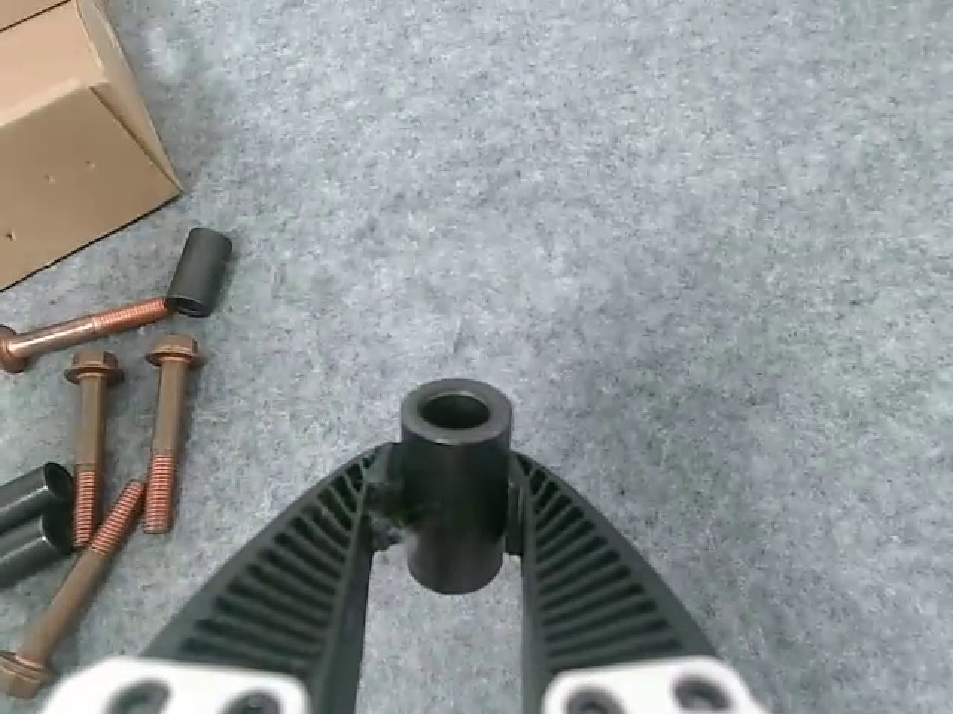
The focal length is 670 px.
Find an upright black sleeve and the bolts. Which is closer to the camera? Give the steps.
Upright black sleeve: at (454, 448), depth: about 10.3 cm
Bolts: at (166, 432), depth: about 25.0 cm
Depths: 10.3 < 25.0
Answer: upright black sleeve
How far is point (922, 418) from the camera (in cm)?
23.0
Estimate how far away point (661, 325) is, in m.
0.255
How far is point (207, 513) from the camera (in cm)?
24.5
